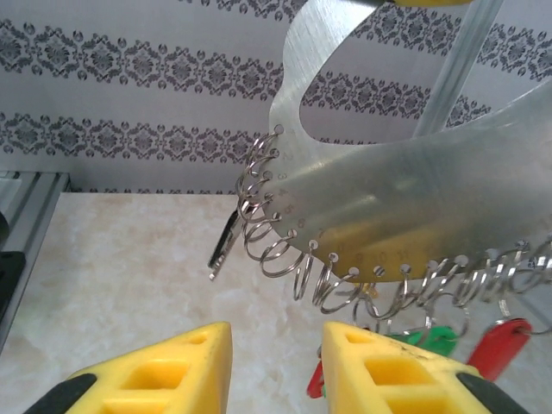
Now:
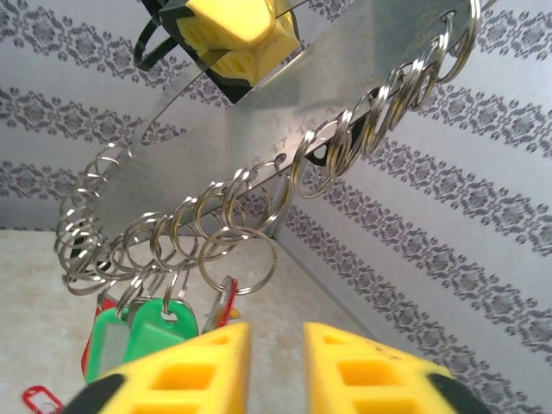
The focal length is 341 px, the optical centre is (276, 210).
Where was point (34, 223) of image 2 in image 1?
[155, 185]
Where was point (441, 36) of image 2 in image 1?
moved
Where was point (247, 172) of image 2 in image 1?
moved
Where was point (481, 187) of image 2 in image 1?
out of view
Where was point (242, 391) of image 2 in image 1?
on the gripper
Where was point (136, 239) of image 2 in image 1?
moved
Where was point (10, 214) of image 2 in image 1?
[134, 176]
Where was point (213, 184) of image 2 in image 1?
moved
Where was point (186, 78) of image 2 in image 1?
moved
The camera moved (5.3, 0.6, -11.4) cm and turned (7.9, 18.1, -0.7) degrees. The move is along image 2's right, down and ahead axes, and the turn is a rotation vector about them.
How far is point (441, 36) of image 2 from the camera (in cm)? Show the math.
In image 1: it moved, so can't triangulate
Depth ≈ 8.2 cm
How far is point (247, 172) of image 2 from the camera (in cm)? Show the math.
In image 1: it moved, so can't triangulate
Depth ≈ 9.9 cm
